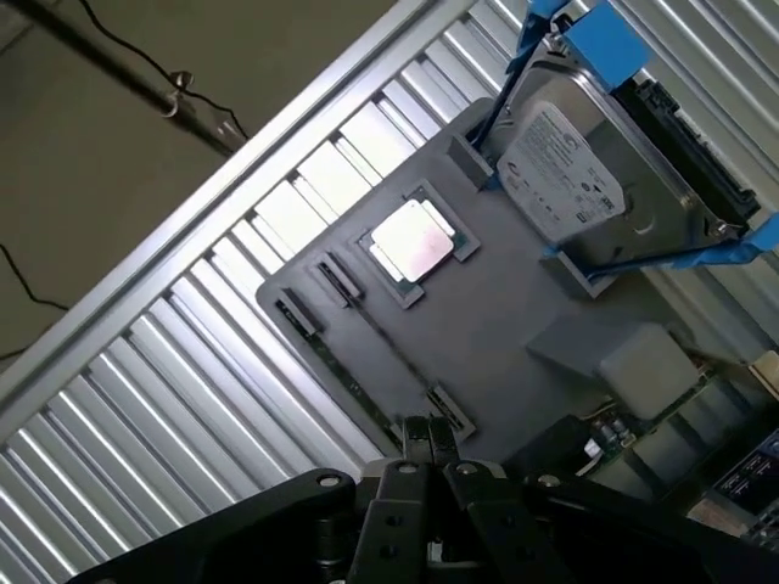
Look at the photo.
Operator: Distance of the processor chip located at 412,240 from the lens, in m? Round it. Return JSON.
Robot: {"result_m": 0.30}
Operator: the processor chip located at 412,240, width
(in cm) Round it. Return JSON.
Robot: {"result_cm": 5}
